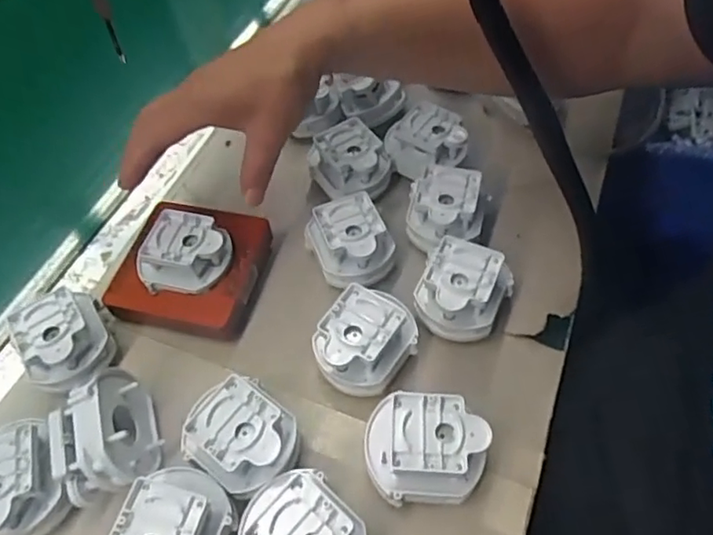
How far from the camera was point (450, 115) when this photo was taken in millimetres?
482

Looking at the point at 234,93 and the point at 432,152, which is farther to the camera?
the point at 432,152

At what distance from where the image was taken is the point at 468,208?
43.1cm

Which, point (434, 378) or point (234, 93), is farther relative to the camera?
point (434, 378)

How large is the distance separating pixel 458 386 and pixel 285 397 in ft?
0.394

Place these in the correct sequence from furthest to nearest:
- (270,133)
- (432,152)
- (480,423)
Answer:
(432,152) > (270,133) > (480,423)

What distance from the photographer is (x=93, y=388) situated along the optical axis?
0.351 metres

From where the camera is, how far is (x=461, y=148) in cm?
47.4

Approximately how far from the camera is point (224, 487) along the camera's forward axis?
1.147 ft

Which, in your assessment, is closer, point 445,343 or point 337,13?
point 337,13

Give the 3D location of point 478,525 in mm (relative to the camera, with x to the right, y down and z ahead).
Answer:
(72, 153, 359)

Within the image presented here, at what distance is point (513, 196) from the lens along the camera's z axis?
0.506 meters

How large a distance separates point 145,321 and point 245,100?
0.597 feet

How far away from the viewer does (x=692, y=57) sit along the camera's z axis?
1.166 ft

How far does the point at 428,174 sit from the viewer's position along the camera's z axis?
0.454m

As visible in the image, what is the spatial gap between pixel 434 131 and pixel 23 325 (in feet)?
1.109

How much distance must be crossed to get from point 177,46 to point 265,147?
1.131 metres

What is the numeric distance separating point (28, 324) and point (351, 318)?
0.715ft

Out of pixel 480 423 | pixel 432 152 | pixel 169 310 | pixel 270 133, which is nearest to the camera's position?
pixel 480 423

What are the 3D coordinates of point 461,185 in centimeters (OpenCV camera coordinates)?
(7.9, -6.3, 44.2)

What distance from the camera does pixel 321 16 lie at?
355 mm

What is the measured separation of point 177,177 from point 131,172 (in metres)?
0.137

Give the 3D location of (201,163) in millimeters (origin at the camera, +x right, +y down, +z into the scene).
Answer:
(-142, -95, 524)
